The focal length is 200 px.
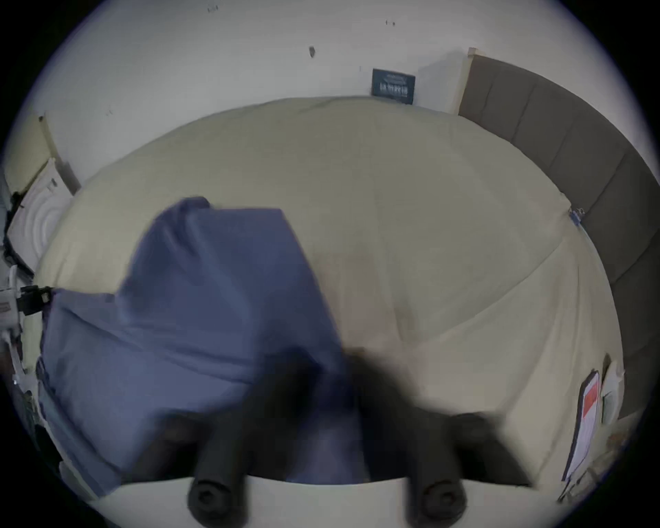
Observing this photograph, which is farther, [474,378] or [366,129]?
[366,129]

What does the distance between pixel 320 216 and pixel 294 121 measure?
306 millimetres

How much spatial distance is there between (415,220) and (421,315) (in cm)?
9.0

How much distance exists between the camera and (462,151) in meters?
0.26

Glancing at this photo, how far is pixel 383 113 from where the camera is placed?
37.8 cm

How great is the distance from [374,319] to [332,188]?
5.37 inches

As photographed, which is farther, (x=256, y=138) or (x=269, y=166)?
(x=256, y=138)

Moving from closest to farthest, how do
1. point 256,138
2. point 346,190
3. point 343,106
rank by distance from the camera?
point 346,190
point 256,138
point 343,106

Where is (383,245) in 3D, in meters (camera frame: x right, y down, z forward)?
(0.043, -0.015, 0.153)

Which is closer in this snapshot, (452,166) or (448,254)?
(448,254)

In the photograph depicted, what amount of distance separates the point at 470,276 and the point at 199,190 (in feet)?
1.02

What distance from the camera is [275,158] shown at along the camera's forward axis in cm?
23.4

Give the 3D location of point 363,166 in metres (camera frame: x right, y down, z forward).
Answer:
(0.041, -0.119, 0.218)

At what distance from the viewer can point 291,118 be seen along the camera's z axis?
346 millimetres

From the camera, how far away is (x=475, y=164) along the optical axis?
0.774ft

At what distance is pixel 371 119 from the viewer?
0.33 metres

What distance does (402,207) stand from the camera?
6.99 inches

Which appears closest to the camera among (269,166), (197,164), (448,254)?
(448,254)

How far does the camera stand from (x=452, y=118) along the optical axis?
16.56 inches

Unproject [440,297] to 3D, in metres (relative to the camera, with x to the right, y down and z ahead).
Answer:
(0.082, 0.025, 0.129)

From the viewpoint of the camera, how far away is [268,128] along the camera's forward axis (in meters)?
0.31

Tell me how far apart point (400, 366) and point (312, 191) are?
0.17 m

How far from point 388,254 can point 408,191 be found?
0.301 ft
